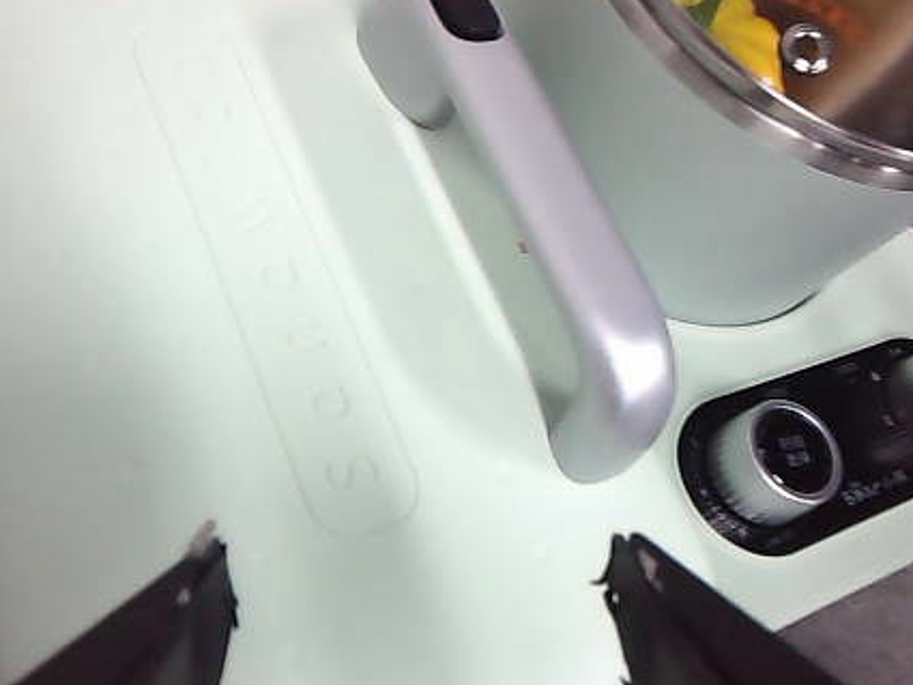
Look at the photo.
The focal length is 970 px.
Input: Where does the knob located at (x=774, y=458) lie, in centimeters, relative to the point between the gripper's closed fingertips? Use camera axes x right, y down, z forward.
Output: (10.0, 0.6, 15.8)
